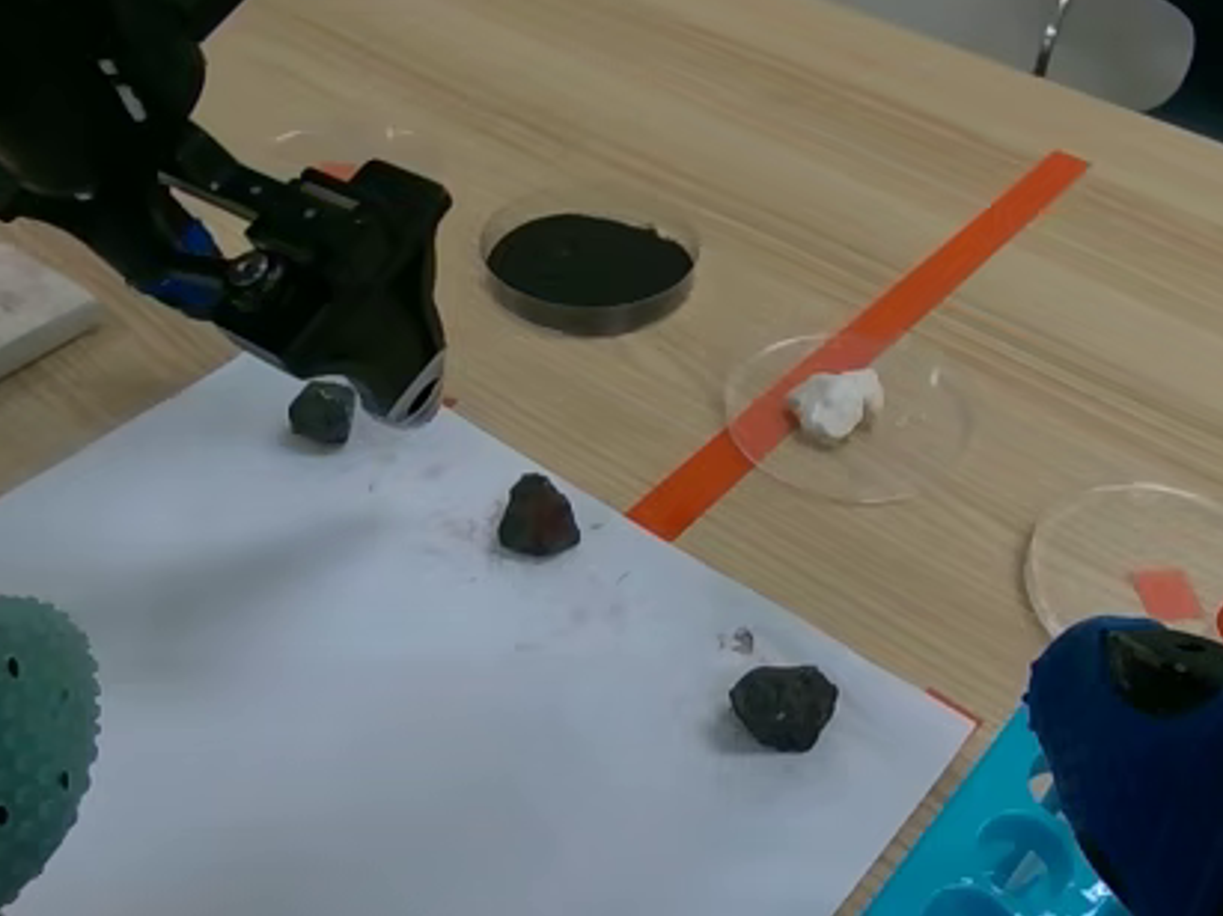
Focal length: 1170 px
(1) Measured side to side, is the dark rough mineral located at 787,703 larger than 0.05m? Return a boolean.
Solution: False
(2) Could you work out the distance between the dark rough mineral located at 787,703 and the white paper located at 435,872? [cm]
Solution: Roughly 10.6cm in a straight line.
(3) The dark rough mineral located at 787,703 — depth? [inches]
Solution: 12.9in or so.
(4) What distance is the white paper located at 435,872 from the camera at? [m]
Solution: Around 0.307m.
